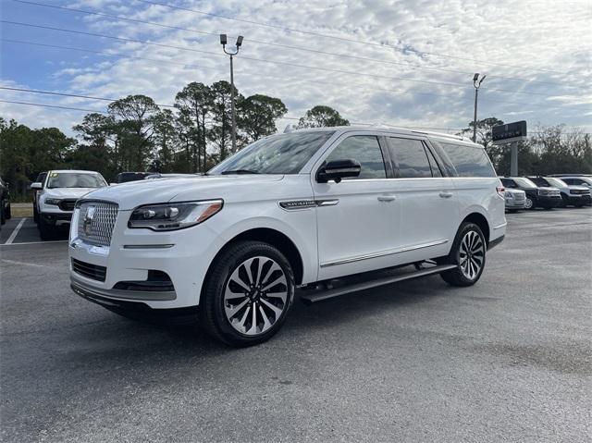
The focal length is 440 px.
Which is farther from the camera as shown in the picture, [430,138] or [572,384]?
[430,138]

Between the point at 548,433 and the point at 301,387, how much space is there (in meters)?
1.46

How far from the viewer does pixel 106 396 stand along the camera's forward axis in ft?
9.37

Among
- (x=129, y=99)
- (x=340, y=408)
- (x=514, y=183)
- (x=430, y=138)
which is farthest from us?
(x=129, y=99)

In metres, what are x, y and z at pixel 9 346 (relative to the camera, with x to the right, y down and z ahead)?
(-2.45, 1.07, 3.78)

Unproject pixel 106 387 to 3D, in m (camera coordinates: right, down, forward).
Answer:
(-1.28, 1.12, 2.98)

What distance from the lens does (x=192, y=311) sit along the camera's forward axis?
3287mm

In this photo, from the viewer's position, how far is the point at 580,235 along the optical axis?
11891mm

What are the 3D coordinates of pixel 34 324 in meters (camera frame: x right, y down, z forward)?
(-2.59, 1.02, 4.37)

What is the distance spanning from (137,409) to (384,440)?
148 cm

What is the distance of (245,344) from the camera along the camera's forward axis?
3602mm

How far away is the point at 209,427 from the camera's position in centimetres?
248

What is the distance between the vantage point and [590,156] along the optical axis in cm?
6212

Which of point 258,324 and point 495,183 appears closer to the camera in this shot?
point 258,324

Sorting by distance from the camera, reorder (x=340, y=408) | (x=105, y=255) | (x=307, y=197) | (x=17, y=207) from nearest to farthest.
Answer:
(x=340, y=408)
(x=105, y=255)
(x=307, y=197)
(x=17, y=207)

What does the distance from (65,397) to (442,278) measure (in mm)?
4728

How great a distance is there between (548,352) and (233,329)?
2.56 m

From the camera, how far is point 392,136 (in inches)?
195

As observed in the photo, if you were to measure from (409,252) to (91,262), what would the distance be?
10.6ft

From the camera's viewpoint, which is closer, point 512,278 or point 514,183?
point 512,278

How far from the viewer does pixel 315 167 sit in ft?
13.5

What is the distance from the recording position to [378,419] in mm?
2557

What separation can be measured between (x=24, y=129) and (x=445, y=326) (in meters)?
53.8
